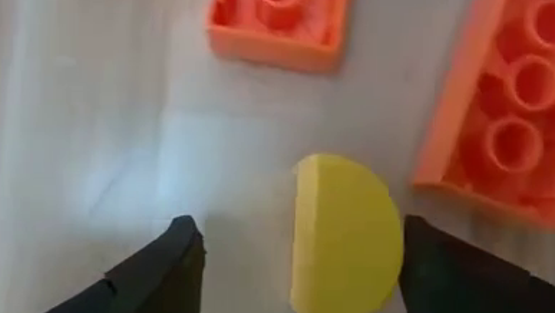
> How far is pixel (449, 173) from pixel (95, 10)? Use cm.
10.4 centimetres.
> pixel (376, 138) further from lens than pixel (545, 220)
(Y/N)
Y.
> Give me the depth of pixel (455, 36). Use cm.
13.7 centimetres.
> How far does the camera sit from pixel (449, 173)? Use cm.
11.4 centimetres.
